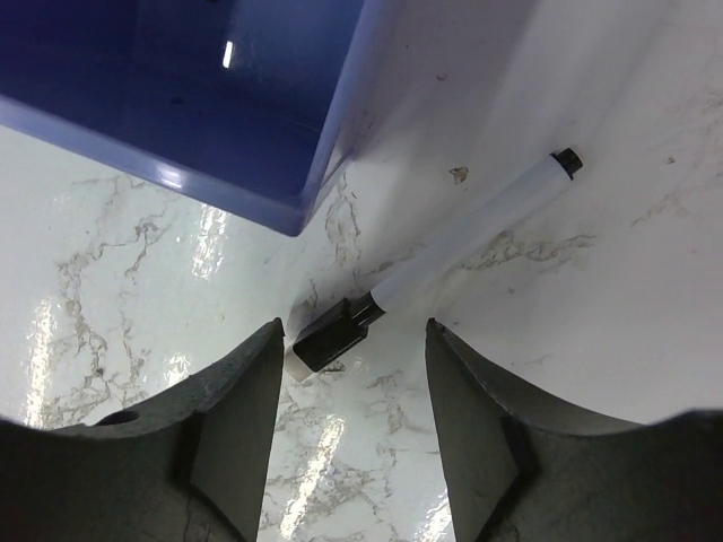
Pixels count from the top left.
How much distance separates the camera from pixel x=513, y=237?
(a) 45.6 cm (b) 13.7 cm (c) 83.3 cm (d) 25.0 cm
b

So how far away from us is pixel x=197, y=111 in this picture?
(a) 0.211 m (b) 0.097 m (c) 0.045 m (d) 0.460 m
b

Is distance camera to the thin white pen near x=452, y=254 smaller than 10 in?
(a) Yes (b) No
a

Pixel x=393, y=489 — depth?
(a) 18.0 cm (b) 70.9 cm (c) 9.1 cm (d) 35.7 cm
a

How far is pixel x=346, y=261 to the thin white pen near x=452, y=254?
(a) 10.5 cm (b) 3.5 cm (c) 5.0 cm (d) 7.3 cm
b

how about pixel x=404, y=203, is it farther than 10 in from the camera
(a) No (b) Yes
a

